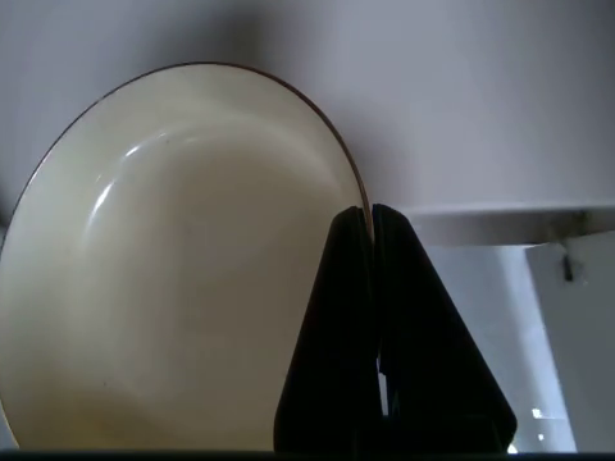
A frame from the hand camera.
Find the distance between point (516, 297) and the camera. Roughly 58.8 centimetres.
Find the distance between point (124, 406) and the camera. Roughly 16.6 centimetres.
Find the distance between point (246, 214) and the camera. Roughly 16.3 centimetres.
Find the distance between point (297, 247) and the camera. Roughly 15.7 centimetres.
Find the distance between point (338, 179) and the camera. Roughly 14.5 centimetres.
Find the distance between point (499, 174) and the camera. Roughly 19.9 centimetres.
